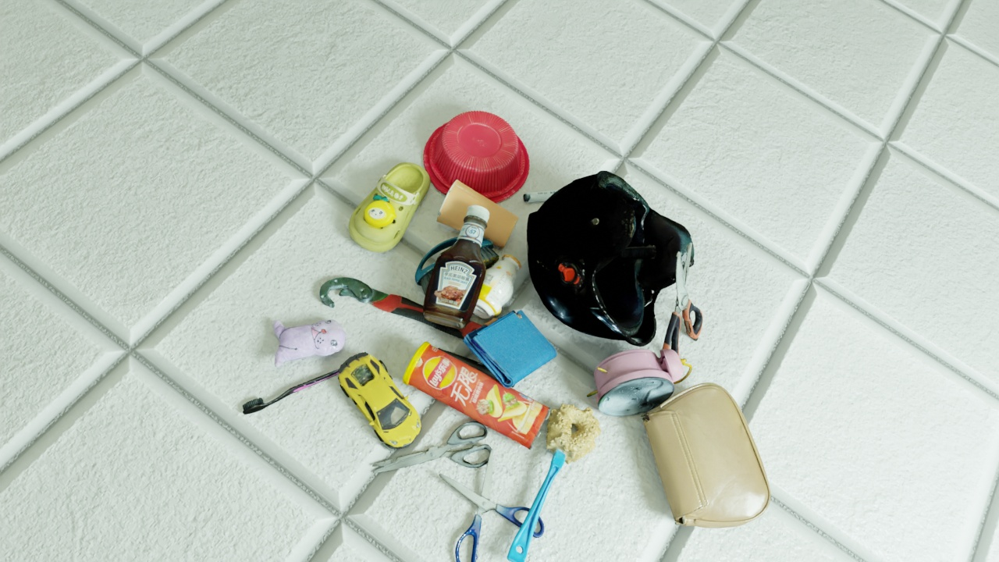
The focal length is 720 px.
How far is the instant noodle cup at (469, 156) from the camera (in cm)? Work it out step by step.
Edge pixels: (422, 156), (529, 156)
Real span: about 18.7 cm
Span in the image = 529 - 422 = 107 px
Distance = focal length * real span / span in the image = 720 * 18.7 / 107 = 125.8 cm
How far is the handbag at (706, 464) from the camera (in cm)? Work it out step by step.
Edge pixels: (683, 390), (729, 527)
Real span: about 21.3 cm
Span in the image = sqrt((729 - 683)^2 + (527 - 390)^2) = 145 px
Distance = focal length * real span / span in the image = 720 * 21.3 / 145 = 105.8 cm
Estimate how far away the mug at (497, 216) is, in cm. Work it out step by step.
Edge pixels: (444, 199), (511, 233)
Real span: about 12.7 cm
Span in the image = sqrt((511 - 444)^2 + (233 - 199)^2) = 75 px
Distance = focal length * real span / span in the image = 720 * 12.7 / 75 = 121.9 cm
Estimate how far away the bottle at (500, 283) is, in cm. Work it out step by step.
Edge pixels: (507, 254), (487, 320)
Real span: about 11.1 cm
Span in the image = sqrt((507 - 487)^2 + (320 - 254)^2) = 69 px
Distance = focal length * real span / span in the image = 720 * 11.1 / 69 = 115.8 cm
